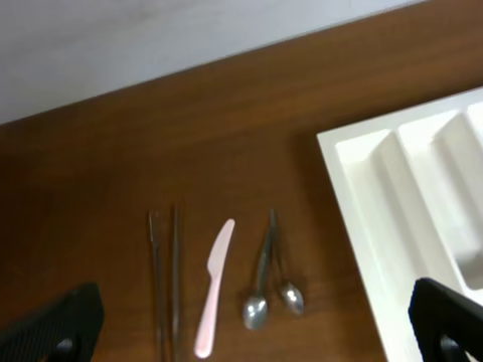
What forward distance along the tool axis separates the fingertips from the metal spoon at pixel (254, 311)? 22.0 cm
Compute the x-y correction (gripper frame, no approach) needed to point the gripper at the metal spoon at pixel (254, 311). left 0.5 cm / down 24.8 cm
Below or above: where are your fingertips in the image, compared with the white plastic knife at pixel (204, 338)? above
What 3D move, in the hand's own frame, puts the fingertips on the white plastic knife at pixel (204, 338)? left 6.7 cm / down 28.3 cm / forward 20.8 cm
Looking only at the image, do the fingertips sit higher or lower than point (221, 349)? higher
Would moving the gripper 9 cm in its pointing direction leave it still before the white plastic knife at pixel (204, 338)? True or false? true
